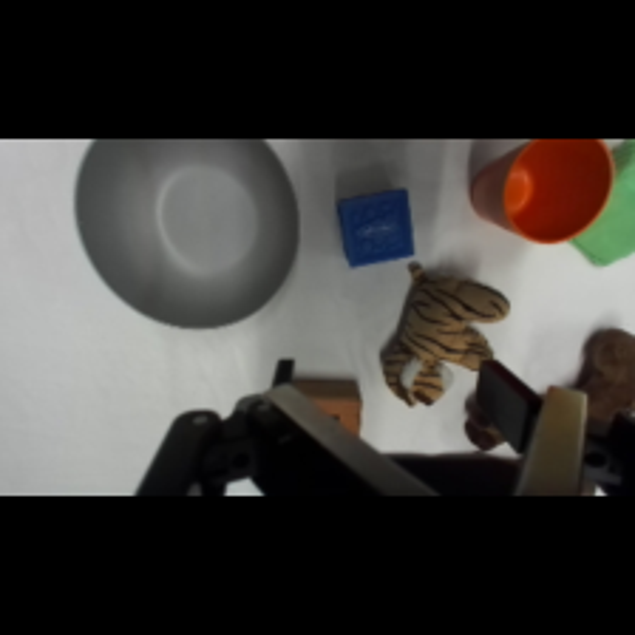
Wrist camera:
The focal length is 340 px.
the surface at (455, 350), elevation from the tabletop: 5.7 centimetres
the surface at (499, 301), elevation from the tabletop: 7.6 centimetres
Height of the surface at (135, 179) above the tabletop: 1.7 centimetres
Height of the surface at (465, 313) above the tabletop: 6.5 centimetres
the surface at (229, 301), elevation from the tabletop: 3.2 centimetres
